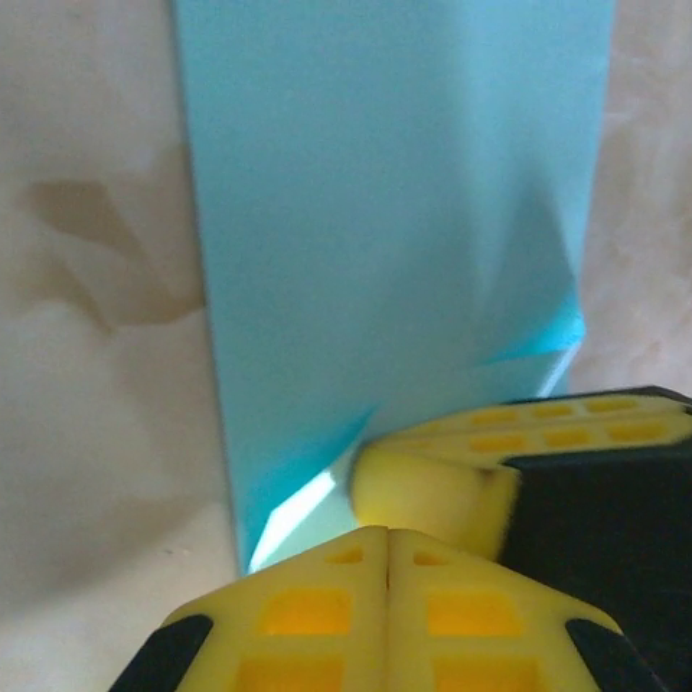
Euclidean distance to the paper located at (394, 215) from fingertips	60 mm
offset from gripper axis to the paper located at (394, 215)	1 mm to the right, 49 mm up
